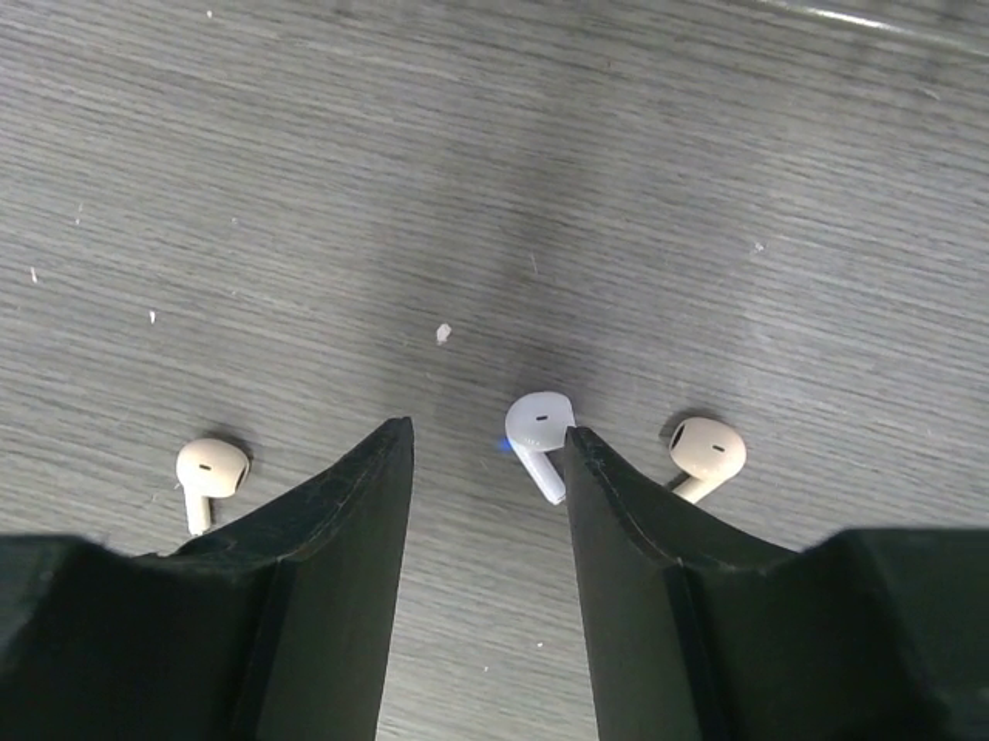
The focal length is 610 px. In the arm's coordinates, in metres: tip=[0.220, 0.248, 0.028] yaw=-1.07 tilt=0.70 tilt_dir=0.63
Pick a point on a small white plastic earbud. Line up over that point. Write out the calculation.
Small white plastic earbud: at (538, 429)
Where the gripper would land: (491, 428)
Gap right in the image: about 0.012 m
Gap up in the image: about 0.004 m
Image right, in the arm's axes = (cos(yaw), sin(yaw)) = (cos(-1.07), sin(-1.07)) = (0.480, -0.877)
Image up, in the arm's axes = (-sin(yaw), cos(yaw)) = (0.877, 0.480)
Move = gap right * image right + gap up * image up = 0.012 * (0.480, -0.877) + 0.004 * (0.877, 0.480) = (0.009, -0.009) m
Target = tip + move = (0.220, 0.248) + (0.009, -0.009) = (0.229, 0.239) m
Distance to move = sqrt(0.009^2 + (-0.009)^2) = 0.013 m
Lined up before the move (within 0.02 m)? 0.013 < 0.02, so yes
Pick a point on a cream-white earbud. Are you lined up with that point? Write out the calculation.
Cream-white earbud: at (209, 466)
Where the gripper would land: (491, 428)
Gap right in the image: about -0.074 m
Gap up in the image: about -0.010 m
Image right, in the arm's axes = (cos(yaw), sin(yaw)) = (cos(-1.07), sin(-1.07)) = (0.480, -0.877)
Image up, in the arm's axes = (-sin(yaw), cos(yaw)) = (0.877, 0.480)
Move = gap right * image right + gap up * image up = -0.074 * (0.480, -0.877) + (-0.010) * (0.877, 0.480) = (-0.044, 0.060) m
Target = tip + move = (0.220, 0.248) + (-0.044, 0.060) = (0.176, 0.308) m
Distance to move = sqrt((-0.044)^2 + 0.060^2) = 0.074 m
Lined up (within 0.02 m)? 0.074 >= 0.02, so no
